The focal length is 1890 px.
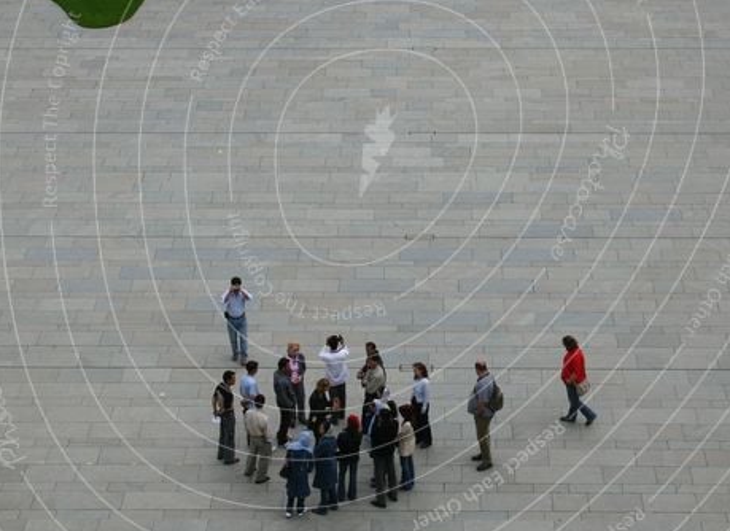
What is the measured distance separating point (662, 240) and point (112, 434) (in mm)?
10935

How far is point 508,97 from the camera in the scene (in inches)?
1549

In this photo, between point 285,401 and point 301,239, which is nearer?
point 285,401

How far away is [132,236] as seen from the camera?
113 feet

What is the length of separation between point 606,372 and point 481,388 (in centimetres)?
341

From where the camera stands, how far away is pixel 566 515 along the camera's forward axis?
88.8 ft

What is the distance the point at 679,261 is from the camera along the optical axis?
3333 centimetres

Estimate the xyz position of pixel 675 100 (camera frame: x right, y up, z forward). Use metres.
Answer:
(6.44, 3.42, 39.15)

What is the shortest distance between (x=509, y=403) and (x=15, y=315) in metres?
8.61

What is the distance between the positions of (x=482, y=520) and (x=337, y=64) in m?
16.2

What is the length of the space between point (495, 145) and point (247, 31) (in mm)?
7665

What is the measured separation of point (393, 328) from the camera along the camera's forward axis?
3156cm

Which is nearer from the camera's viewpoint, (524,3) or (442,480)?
(442,480)

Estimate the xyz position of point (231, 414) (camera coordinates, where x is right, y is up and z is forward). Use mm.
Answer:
(-1968, -2189, 27971)

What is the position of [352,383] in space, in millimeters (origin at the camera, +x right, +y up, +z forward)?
(-201, -1871, 29982)

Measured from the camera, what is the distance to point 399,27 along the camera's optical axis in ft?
139

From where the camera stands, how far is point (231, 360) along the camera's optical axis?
3079 cm

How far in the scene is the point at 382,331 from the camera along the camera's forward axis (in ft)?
103

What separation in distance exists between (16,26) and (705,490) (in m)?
21.7

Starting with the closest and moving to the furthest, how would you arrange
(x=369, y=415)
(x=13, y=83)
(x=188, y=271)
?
(x=369, y=415) → (x=188, y=271) → (x=13, y=83)

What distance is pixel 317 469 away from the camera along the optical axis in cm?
2666

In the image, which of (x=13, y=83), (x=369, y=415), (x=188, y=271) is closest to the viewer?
(x=369, y=415)
